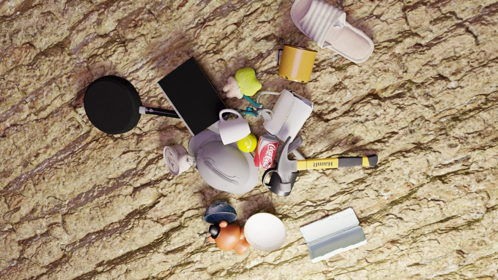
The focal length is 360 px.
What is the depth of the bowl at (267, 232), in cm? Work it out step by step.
Edges: (243, 231), (286, 231)
True span ≈ 14.6 cm
Span in pixels = 286 − 243 = 43 px
Depth = focal length × true span / span in pixels = 360 × 14.6 / 43 = 122.2 cm
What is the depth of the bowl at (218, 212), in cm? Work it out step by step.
Edges: (204, 213), (236, 213)
True span ≈ 11.2 cm
Span in pixels = 236 − 204 = 32 px
Depth = focal length × true span / span in pixels = 360 × 11.2 / 32 = 126.0 cm
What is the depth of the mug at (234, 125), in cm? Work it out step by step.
Edges: (227, 108), (227, 144)
True span ≈ 11.1 cm
Span in pixels = 144 − 108 = 36 px
Depth = focal length × true span / span in pixels = 360 × 11.1 / 36 = 111.0 cm
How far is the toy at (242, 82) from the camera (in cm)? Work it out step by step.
Edges: (222, 90), (255, 72)
True span ≈ 11.6 cm
Span in pixels = √((255 − 222)² + (90 − 72)²) = 38 px
Depth = focal length × true span / span in pixels = 360 × 11.6 / 38 = 109.9 cm
